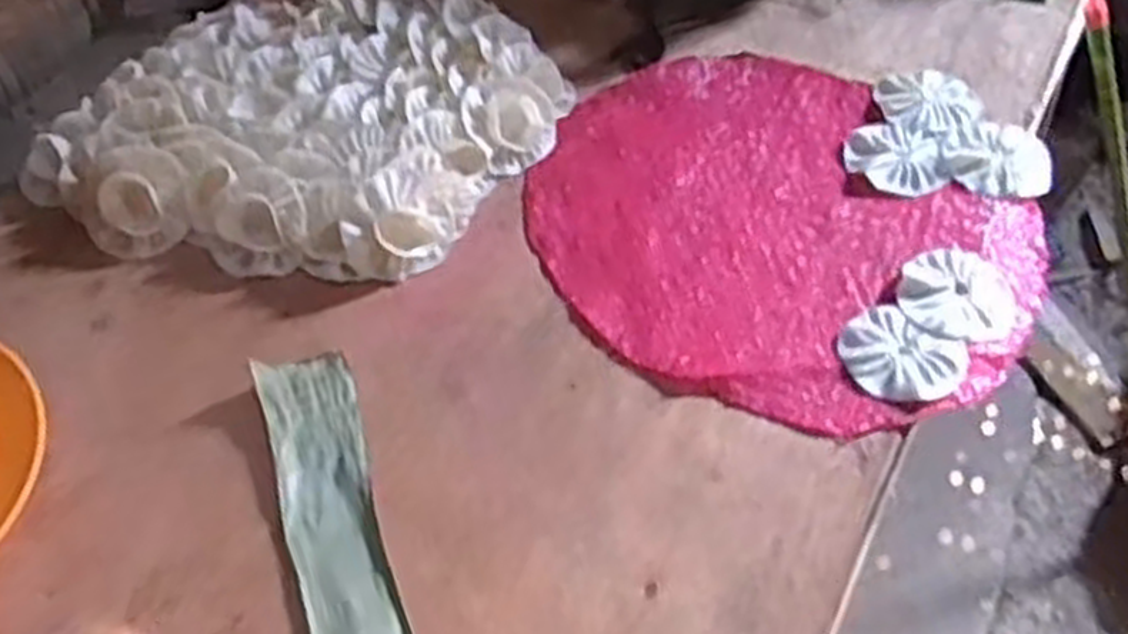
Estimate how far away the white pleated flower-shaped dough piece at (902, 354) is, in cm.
71.3
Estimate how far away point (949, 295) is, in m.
0.744
